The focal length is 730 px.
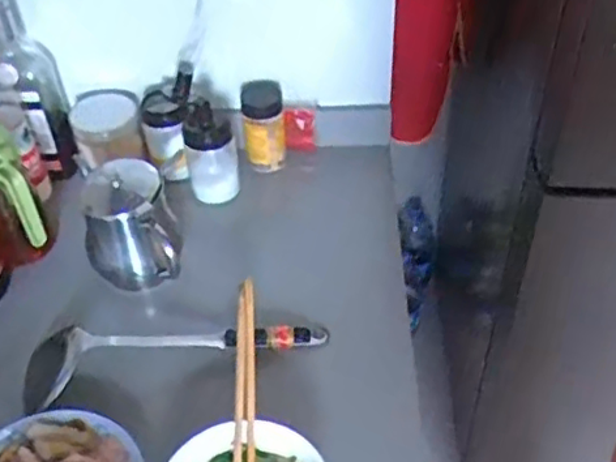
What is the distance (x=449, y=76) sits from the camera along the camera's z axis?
1.003 metres

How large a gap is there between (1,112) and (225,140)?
252mm

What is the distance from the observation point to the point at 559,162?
0.797 meters

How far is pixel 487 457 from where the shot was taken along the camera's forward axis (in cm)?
138.7

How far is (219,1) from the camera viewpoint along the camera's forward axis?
112.7 cm

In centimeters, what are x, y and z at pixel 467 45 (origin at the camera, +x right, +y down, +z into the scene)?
(19.9, -23.1, 90.2)

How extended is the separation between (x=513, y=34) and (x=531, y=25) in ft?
0.117

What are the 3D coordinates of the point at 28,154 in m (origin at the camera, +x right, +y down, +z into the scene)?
(-0.336, -0.092, 0.896)

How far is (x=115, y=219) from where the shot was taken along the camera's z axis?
30.45 inches

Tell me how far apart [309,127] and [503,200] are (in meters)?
0.463

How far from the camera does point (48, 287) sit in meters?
0.878

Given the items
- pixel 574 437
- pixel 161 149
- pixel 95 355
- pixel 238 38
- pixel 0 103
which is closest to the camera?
pixel 95 355

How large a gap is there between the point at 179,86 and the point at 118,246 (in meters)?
0.220

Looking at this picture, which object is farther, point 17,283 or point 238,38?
point 238,38

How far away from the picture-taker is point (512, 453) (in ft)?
4.494

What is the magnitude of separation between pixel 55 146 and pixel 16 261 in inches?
6.21

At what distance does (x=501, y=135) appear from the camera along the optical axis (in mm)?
1087

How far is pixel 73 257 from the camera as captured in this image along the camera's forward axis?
878 mm

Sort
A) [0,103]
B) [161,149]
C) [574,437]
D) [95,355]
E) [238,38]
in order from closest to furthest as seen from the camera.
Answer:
1. [95,355]
2. [0,103]
3. [161,149]
4. [238,38]
5. [574,437]

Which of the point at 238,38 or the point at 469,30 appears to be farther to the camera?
the point at 238,38

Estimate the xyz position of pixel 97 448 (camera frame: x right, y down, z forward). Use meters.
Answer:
(-0.193, 0.200, 0.681)

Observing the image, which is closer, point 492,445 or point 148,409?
point 148,409

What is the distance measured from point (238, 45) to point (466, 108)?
1.241 feet
